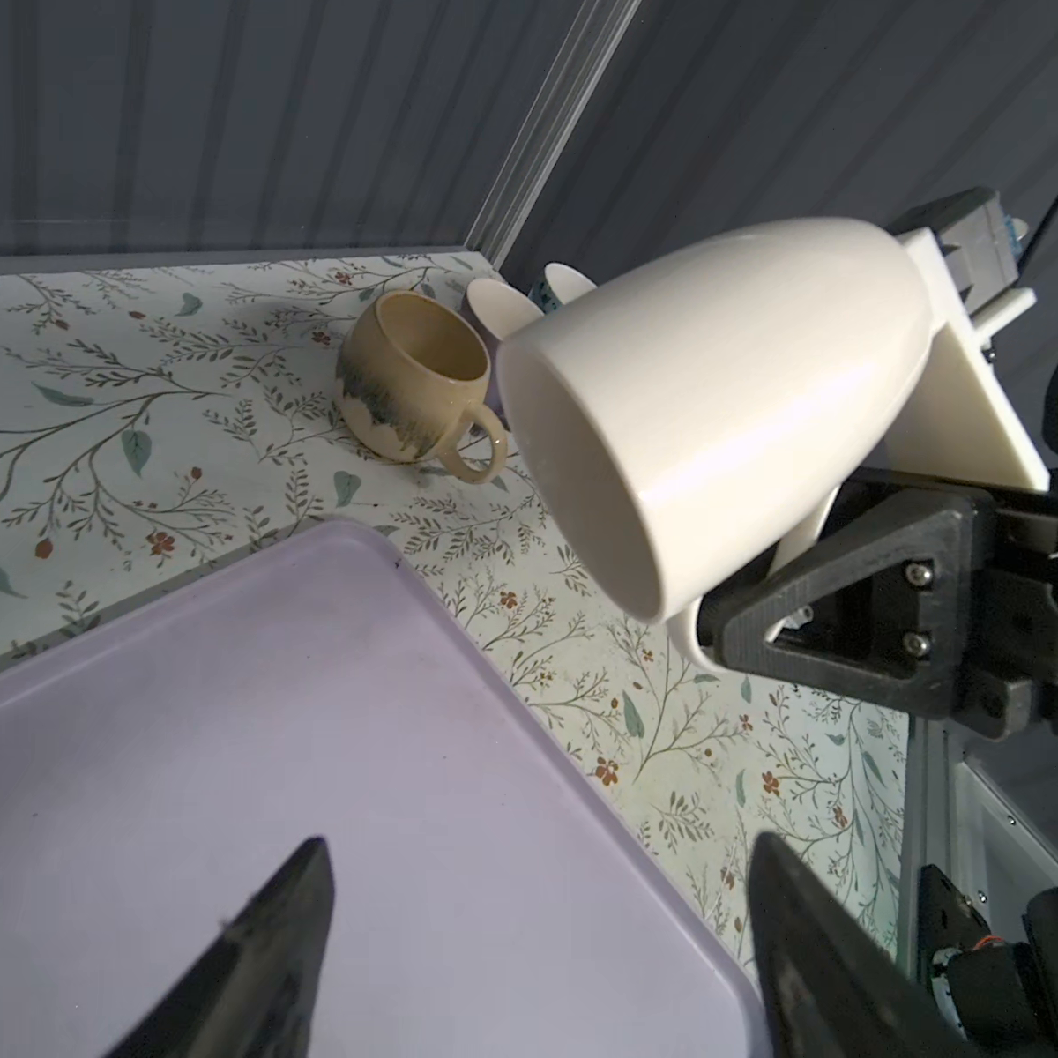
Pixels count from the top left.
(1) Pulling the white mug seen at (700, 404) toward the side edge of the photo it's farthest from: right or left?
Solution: Left.
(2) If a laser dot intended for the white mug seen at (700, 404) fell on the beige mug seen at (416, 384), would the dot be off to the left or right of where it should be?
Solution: Left.
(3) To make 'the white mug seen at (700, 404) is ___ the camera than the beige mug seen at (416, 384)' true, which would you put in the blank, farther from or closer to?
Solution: Closer to.
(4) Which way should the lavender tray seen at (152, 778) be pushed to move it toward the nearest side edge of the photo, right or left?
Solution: Left.
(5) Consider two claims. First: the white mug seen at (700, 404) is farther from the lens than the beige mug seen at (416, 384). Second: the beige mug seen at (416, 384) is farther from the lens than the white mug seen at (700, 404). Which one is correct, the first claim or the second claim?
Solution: The second claim.
